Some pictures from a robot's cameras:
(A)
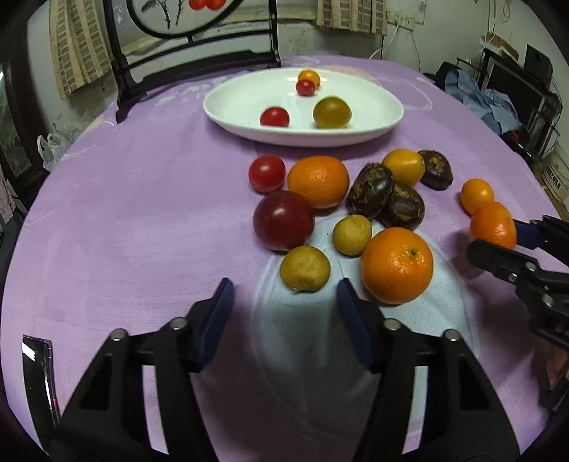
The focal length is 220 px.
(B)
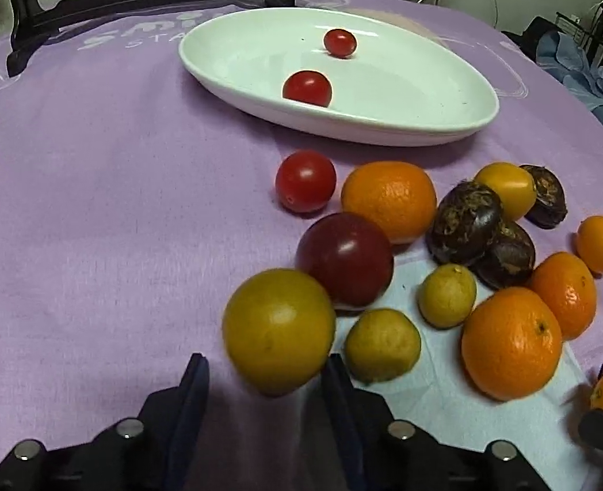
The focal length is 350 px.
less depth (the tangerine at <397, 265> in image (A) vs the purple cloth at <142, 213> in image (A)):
The tangerine.
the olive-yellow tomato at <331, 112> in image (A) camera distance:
19.8 centimeters.
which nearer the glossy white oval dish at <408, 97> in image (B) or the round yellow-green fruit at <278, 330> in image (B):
The round yellow-green fruit.
